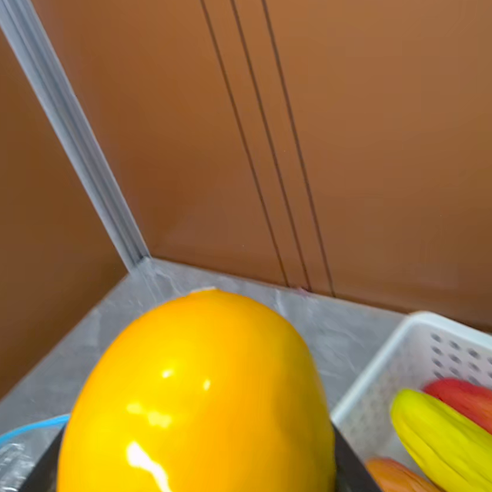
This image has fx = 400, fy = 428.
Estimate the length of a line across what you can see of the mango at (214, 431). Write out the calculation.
Actual span ≈ 5.2 cm
Edge pixels: (65, 431), (332, 431)
Span in pixels = 332 - 65 = 267 px
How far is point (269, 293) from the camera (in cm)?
59.2
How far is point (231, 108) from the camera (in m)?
0.48
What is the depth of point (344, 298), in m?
0.54
